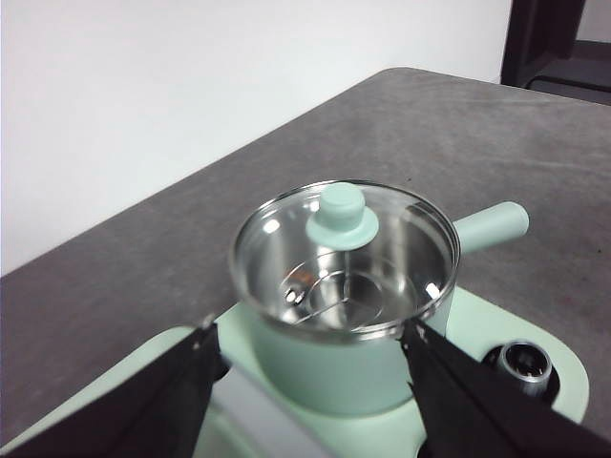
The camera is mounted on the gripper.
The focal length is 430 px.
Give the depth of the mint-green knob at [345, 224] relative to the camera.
27.9 centimeters

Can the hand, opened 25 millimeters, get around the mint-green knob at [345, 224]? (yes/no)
no

